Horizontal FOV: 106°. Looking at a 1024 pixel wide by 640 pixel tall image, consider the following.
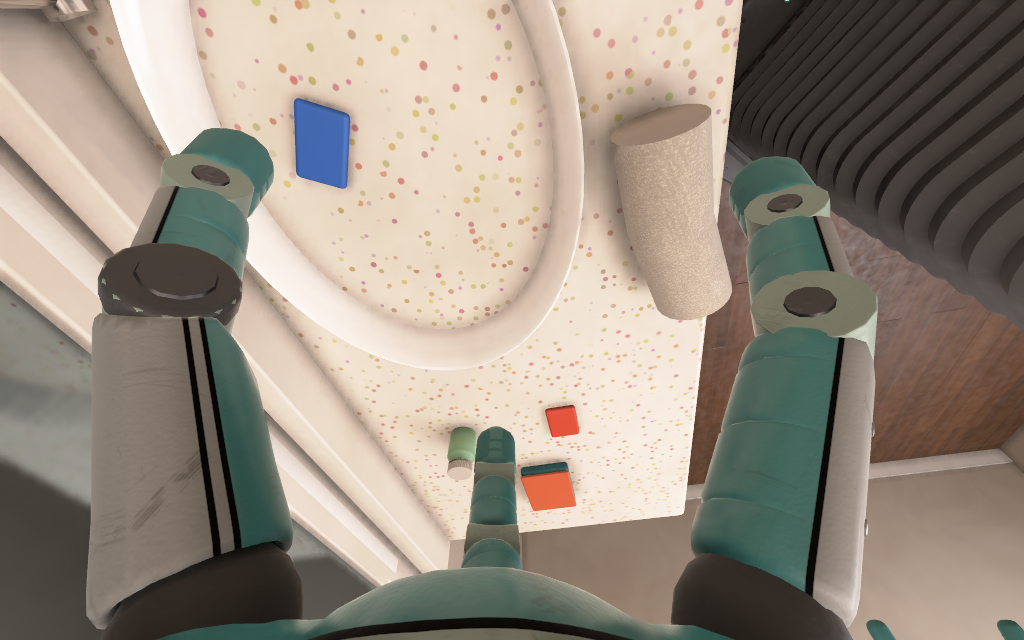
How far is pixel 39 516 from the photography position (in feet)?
1.205

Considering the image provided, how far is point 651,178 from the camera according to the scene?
0.403 meters

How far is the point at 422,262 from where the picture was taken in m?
0.568

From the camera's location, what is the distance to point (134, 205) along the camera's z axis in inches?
16.84

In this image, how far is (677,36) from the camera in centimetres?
40.6

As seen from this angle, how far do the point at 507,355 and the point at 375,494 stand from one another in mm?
416

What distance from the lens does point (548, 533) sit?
269.0cm

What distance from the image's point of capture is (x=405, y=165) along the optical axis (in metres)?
0.483

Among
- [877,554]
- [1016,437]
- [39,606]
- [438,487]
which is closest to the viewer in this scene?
[39,606]

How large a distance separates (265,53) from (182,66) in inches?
3.25

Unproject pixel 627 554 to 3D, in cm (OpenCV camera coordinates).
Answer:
(73.5, 149.2, 249.0)

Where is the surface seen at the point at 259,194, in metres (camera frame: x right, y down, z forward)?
(-0.064, -0.032, 0.099)

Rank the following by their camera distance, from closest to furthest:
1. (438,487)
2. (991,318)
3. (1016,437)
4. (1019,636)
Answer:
(1019,636)
(438,487)
(991,318)
(1016,437)

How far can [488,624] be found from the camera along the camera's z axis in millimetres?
25

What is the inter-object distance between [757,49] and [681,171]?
87.0 centimetres

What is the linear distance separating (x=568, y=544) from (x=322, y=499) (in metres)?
2.328

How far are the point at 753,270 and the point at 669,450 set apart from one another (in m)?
0.896

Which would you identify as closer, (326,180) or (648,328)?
(326,180)

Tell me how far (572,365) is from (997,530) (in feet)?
10.473

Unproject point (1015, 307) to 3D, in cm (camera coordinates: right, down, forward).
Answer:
(59.4, -1.5, 46.1)

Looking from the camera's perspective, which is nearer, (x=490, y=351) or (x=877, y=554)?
(x=490, y=351)

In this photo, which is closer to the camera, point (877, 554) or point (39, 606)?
point (39, 606)

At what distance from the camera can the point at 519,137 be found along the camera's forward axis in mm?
465
